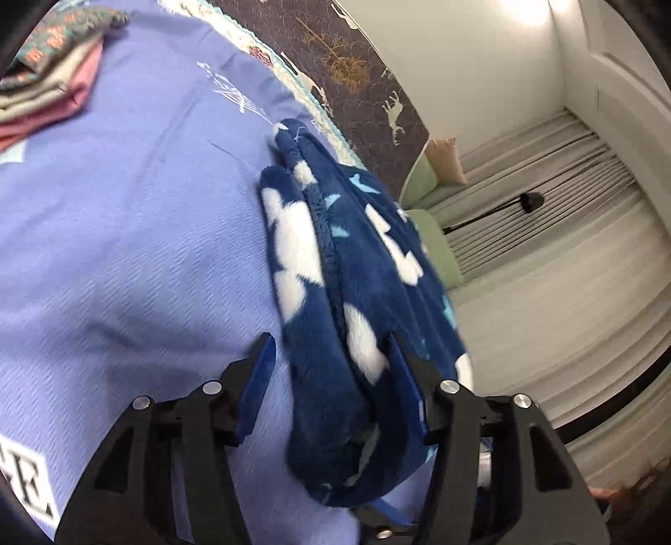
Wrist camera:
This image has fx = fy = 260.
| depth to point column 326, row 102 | 795 millimetres |
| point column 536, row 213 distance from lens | 1251 millimetres |
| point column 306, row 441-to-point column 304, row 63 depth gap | 604 millimetres |
